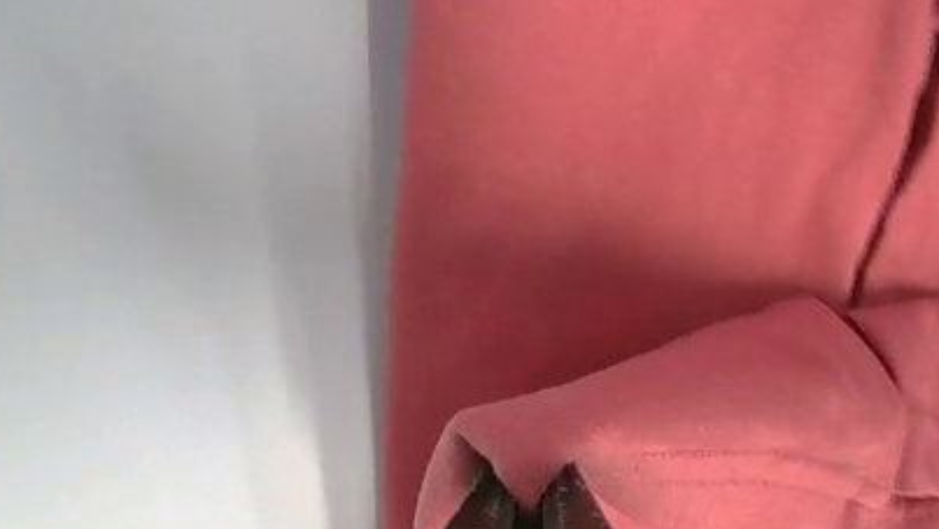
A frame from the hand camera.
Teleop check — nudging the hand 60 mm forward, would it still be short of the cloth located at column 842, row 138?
Yes.
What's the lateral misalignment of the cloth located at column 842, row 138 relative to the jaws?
Right 68 mm.
